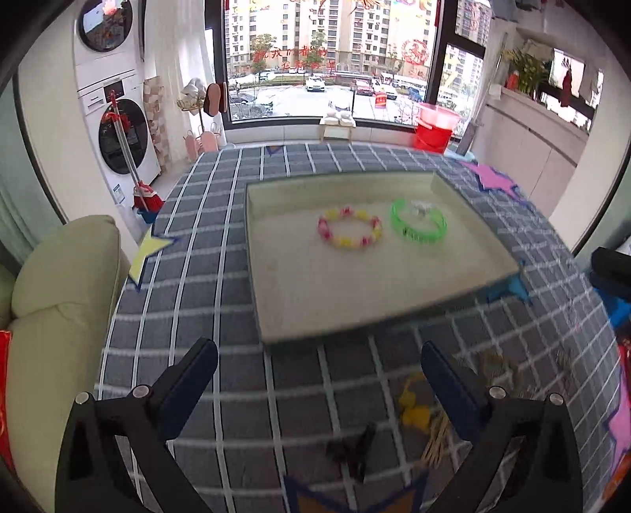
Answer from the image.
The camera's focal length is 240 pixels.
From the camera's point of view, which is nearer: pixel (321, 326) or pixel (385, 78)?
pixel (321, 326)
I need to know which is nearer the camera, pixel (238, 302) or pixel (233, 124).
pixel (238, 302)
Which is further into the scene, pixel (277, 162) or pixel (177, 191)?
pixel (277, 162)
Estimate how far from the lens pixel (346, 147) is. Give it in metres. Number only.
0.391
